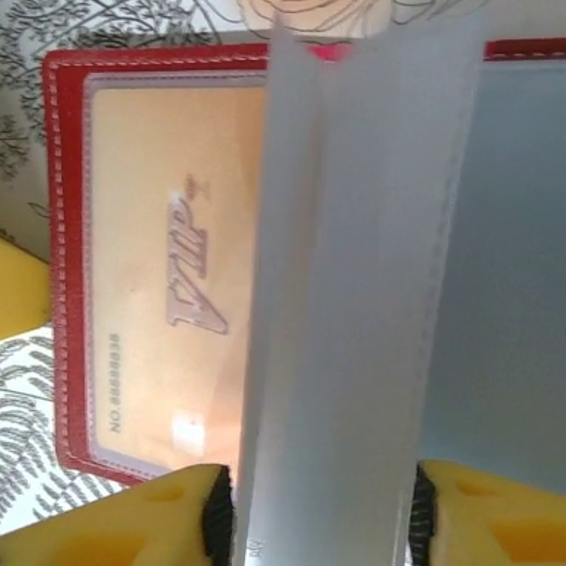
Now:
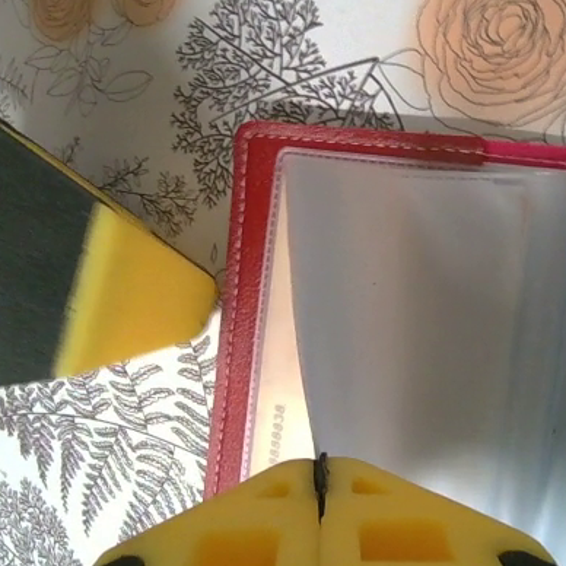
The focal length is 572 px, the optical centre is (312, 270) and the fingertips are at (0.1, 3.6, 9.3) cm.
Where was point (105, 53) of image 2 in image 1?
out of view
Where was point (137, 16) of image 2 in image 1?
out of view
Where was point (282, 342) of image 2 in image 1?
[108, 271]
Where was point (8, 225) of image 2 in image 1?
out of view
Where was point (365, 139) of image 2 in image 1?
[165, 56]
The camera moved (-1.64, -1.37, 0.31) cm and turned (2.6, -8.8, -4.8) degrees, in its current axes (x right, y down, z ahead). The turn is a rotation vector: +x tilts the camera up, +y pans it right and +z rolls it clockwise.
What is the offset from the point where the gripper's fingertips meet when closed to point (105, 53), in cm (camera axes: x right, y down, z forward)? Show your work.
Match in image 1: out of view, so can't triangulate
Estimated depth: about 17.3 cm
Right of the camera = (x - centre x) * depth / focal length = (105 - 312) * 17.3 / 572 = -6.3 cm
Down from the camera = (y - centre y) * depth / focal length = (53 - 270) * 17.3 / 572 = -6.6 cm
Offset = (right, down, depth) - fingertips = (-6.3, -6.6, 17.3) - (0.1, 3.6, 9.3) = (-6.4, -10.2, 8.0) cm
Between the fingers? no
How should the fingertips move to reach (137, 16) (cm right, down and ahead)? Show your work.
Match in image 1: out of view, so can't triangulate
Estimated depth: about 16.5 cm
Right of the camera = (x - centre x) * depth / focal length = (137 - 312) * 16.5 / 572 = -5.0 cm
Down from the camera = (y - centre y) * depth / focal length = (16 - 270) * 16.5 / 572 = -7.3 cm
Offset = (right, down, depth) - fingertips = (-5.0, -7.3, 16.5) - (0.1, 3.6, 9.3) = (-5.1, -10.9, 7.2) cm
Between the fingers? no
